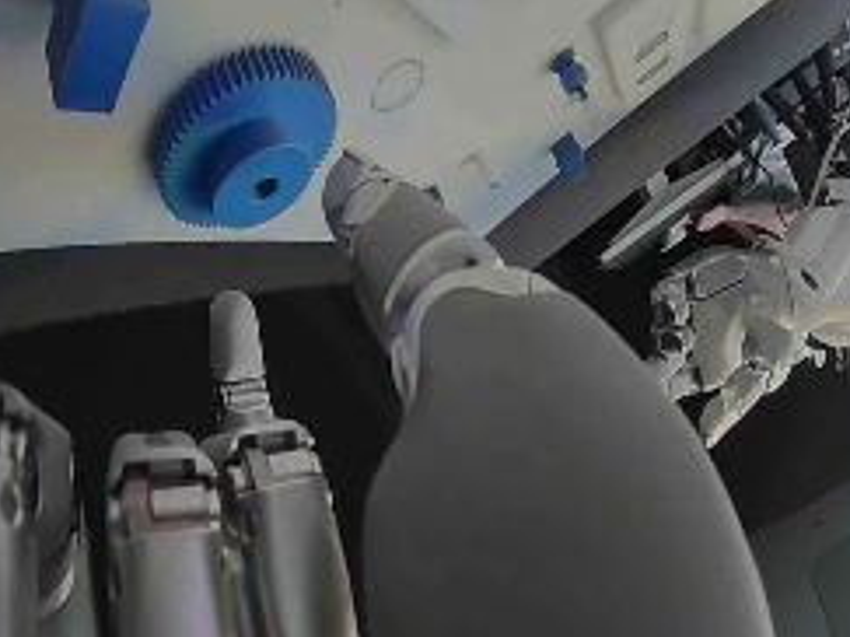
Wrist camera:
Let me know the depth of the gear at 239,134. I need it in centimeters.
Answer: It's roughly 12.4 cm from the lens.
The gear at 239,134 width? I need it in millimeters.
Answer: Around 56 mm, I'd say.
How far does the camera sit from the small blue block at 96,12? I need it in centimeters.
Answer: 6.1 cm, roughly.
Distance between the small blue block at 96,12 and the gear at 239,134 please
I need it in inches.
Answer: Estimated: 2.5 in.
